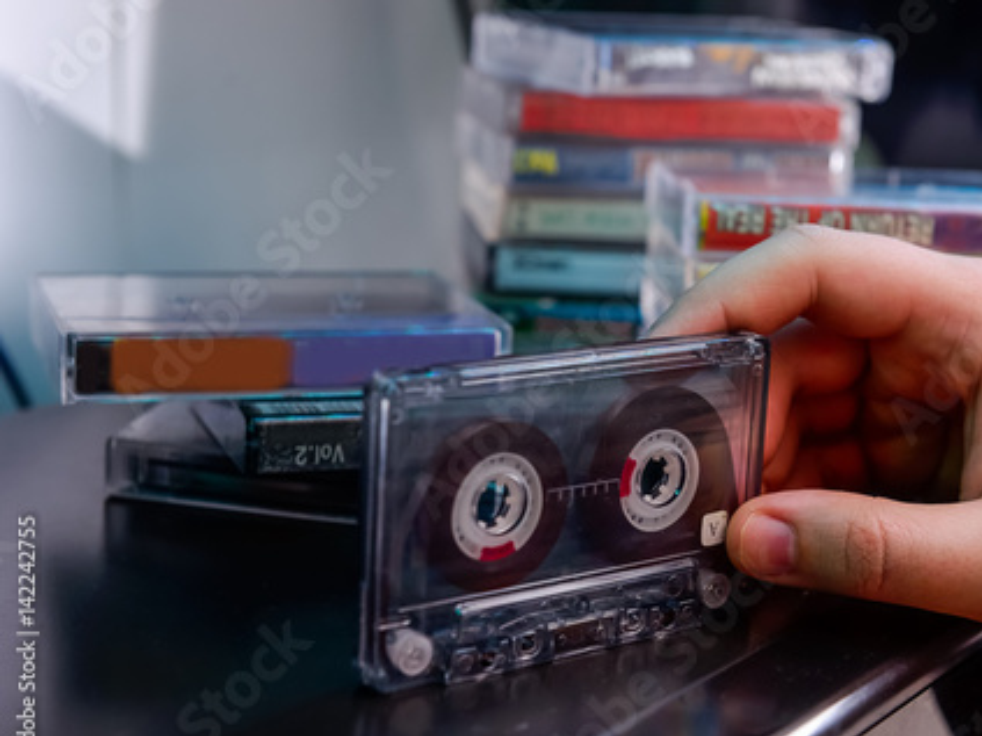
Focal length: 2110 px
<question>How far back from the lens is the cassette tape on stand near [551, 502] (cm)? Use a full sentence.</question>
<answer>The camera is separated from the cassette tape on stand near [551, 502] by 42.9cm.</answer>
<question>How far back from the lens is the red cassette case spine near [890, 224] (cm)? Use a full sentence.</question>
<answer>The camera is separated from the red cassette case spine near [890, 224] by 57.7cm.</answer>
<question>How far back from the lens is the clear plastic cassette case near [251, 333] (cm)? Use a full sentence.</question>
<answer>The camera is separated from the clear plastic cassette case near [251, 333] by 49.8cm.</answer>
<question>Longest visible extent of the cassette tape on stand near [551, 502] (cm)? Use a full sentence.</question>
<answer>The estimated length of the cassette tape on stand near [551, 502] is 9.1cm.</answer>
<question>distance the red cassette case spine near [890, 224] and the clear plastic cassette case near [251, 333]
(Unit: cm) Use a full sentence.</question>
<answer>Going straight from the red cassette case spine near [890, 224] to the clear plastic cassette case near [251, 333] covers 18.3cm.</answer>
